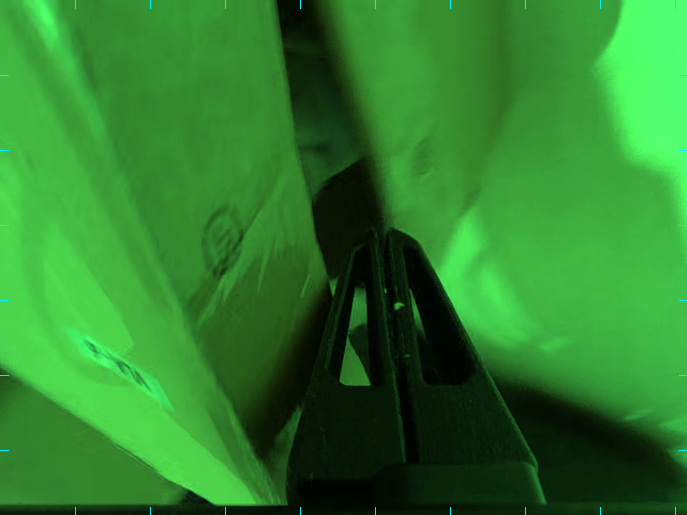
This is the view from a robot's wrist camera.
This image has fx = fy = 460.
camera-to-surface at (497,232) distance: 31.2 centimetres
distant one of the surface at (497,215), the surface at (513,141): the surface at (497,215)
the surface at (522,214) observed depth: 29.0 centimetres
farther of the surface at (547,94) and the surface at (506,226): the surface at (506,226)
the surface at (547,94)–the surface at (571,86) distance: 1.2 centimetres
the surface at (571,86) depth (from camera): 21.7 centimetres
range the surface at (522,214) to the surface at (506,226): 1.7 centimetres
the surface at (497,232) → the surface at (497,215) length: 1.5 centimetres
